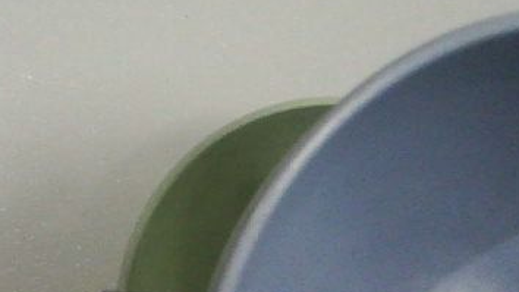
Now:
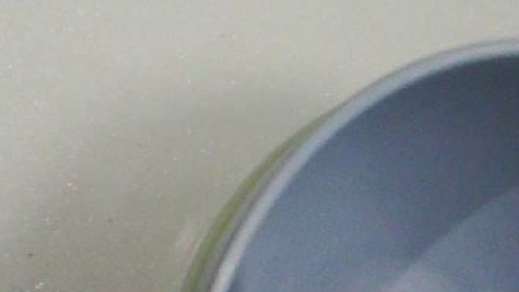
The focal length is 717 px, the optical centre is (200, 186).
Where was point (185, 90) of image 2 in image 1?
[149, 121]
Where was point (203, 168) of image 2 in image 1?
[162, 177]
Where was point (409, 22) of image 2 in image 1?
[312, 74]
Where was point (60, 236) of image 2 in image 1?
[57, 226]
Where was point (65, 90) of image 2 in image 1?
[61, 121]
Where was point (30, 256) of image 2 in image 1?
[34, 240]
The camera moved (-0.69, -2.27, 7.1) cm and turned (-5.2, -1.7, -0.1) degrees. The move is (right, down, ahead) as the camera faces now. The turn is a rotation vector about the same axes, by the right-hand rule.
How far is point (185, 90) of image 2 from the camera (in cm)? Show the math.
Same point in image 1: (149, 121)
Lens distortion: small
Corrected for the turn = (149, 121) rotated by (5.2, 1.7, 0.1) degrees = (170, 55)
Parallax in y = 55 − 90 = -35 px
Pixels from centre = 55 − 186 = -131 px
Depth = (focal length × move down − pixels from centre × move ahead) ÷ parallax = (717 × (-2.27) − (-131) × 7.1) ÷ (-35) = (-1627.59 − (-930.1)) ÷ (-35) = -697.49 ÷ (-35) = 19.9 cm
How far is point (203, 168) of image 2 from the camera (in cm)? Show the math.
Same point in image 1: (162, 177)
Lens distortion: small
Corrected for the turn = (162, 177) rotated by (5.2, 1.7, 0.1) degrees = (183, 112)
Parallax in y = 112 − 168 = -56 px
Pixels from centre = 112 − 186 = -74 px
Depth = (focal length × move down − pixels from centre × move ahead) ÷ parallax = (717 × (-2.27) − (-74) × 7.1) ÷ (-56) = (-1627.59 − (-525.4)) ÷ (-56) = -1102.19 ÷ (-56) = 19.7 cm
